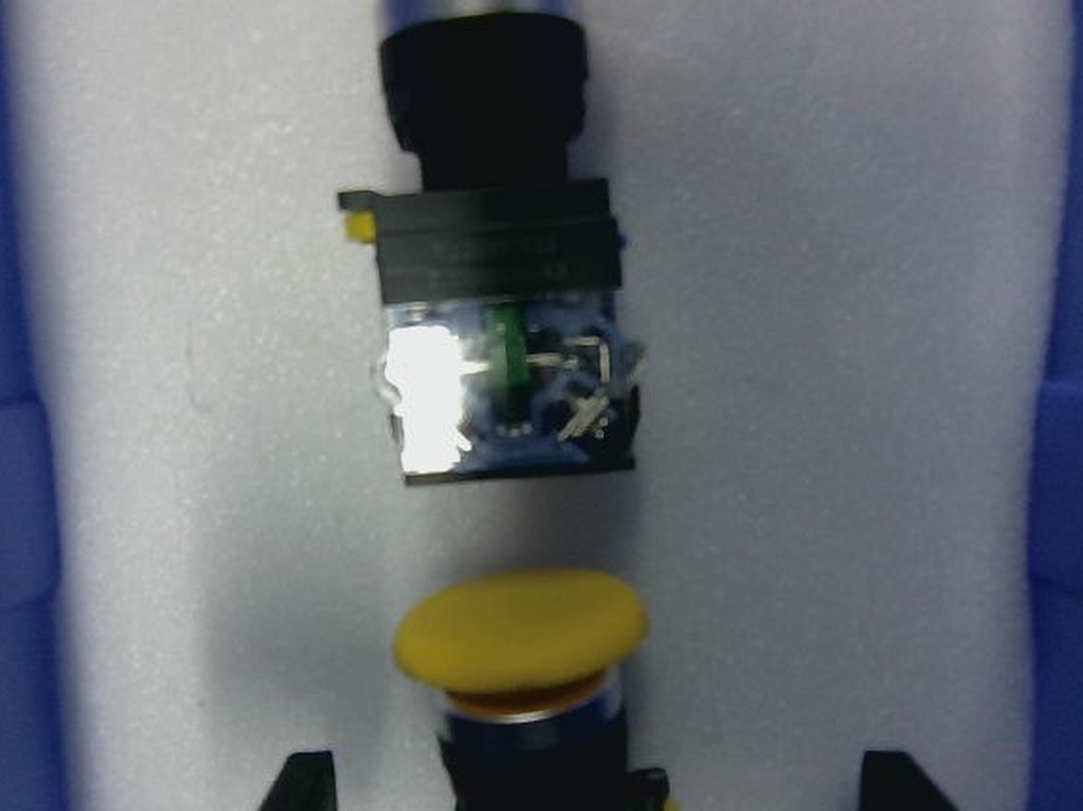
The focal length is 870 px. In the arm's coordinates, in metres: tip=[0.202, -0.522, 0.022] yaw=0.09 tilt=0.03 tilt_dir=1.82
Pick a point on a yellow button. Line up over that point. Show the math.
Yellow button: pixel (531, 630)
Spot straight below the gripper: (606, 769)
Offset right in the image: about -0.013 m
Offset up in the image: about 0.034 m
Image right, in the arm's axes = (cos(yaw), sin(yaw)) = (cos(0.09), sin(0.09)) = (0.996, 0.090)
Image up, in the arm's axes = (-sin(yaw), cos(yaw)) = (-0.090, 0.996)
Move = offset right * image right + offset up * image up = -0.013 * (0.996, 0.090) + 0.034 * (-0.090, 0.996) = (-0.016, 0.033) m
Goal = tip + move = (0.202, -0.522) + (-0.016, 0.033) = (0.186, -0.489) m
Length of the move = sqrt((-0.016)^2 + 0.033^2) = 0.037 m
Lined up before the move (within 0.02 m)? 0.037 >= 0.02, so no
